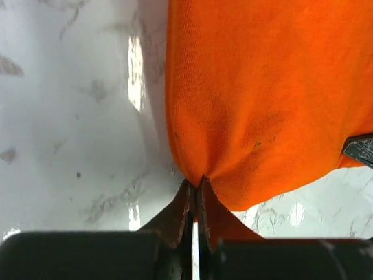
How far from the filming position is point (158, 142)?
0.435ft

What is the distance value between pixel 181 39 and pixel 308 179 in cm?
13.6

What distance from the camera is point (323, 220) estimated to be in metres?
0.253

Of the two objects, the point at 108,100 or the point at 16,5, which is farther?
the point at 108,100

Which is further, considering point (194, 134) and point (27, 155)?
point (194, 134)

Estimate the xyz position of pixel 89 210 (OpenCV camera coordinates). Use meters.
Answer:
(-0.047, 0.034, 0.131)

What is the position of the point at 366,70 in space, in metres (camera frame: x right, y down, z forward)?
(0.116, -0.044, 0.169)

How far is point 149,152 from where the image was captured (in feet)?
0.436

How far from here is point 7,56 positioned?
9.3 centimetres

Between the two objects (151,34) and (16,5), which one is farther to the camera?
(151,34)

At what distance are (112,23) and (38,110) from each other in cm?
4.3

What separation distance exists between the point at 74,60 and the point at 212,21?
0.188 ft

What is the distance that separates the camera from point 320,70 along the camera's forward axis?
0.151 m

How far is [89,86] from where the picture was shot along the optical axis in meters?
0.108

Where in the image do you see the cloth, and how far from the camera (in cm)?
[277,88], 14.3 cm

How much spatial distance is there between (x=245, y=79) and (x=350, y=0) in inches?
2.84

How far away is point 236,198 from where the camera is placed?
0.156 m

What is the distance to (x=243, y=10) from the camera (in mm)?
117
